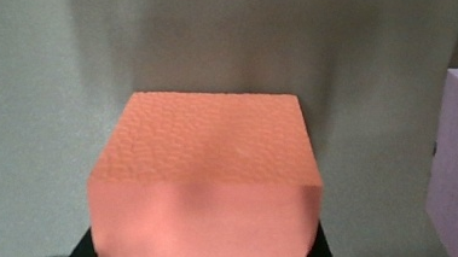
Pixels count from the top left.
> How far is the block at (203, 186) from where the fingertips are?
0.060 meters
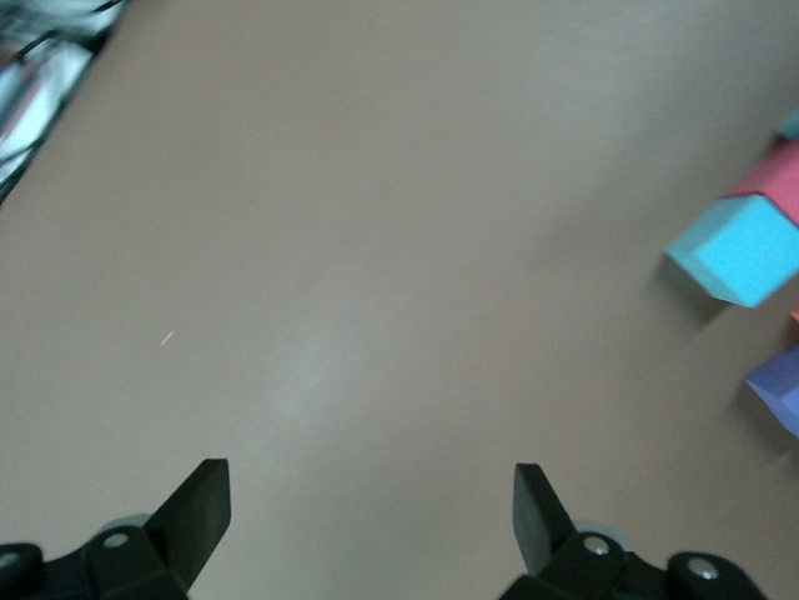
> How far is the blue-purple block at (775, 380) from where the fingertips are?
0.380 meters
